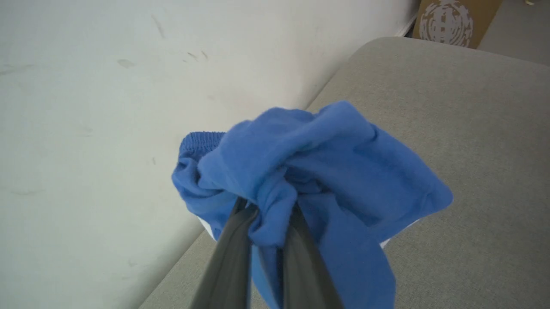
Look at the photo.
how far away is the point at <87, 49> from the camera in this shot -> Roughly 0.209m.
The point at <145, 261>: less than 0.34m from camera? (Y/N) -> N.
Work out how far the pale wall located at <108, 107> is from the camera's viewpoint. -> Roughly 0.247m.
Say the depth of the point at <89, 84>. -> Roughly 0.224m.
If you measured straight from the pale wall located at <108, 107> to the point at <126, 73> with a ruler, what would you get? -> Roughly 0.047m.
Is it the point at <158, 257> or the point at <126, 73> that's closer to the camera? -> The point at <126, 73>.
